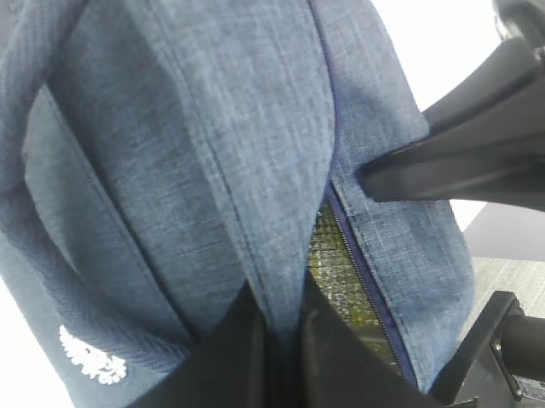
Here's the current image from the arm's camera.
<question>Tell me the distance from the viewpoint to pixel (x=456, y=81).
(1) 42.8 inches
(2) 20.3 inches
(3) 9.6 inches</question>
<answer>2</answer>
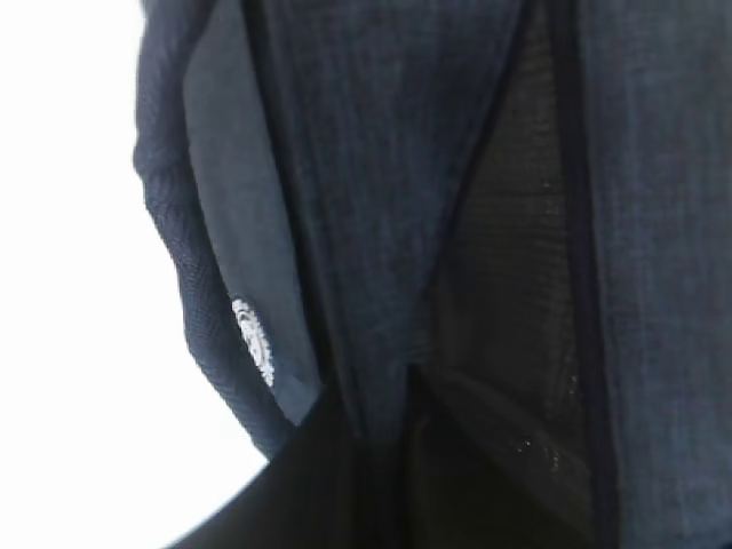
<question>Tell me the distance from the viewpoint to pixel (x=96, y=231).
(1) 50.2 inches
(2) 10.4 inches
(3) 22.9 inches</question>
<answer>2</answer>
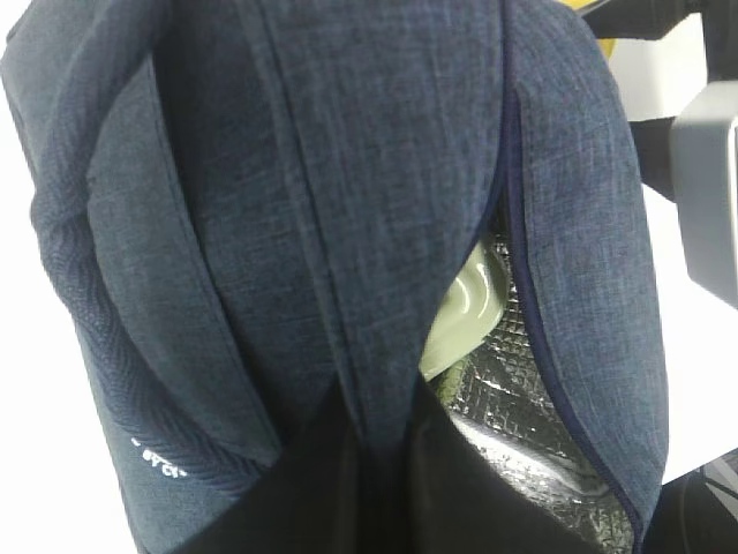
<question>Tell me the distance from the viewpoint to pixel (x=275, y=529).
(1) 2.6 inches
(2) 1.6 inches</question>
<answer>1</answer>
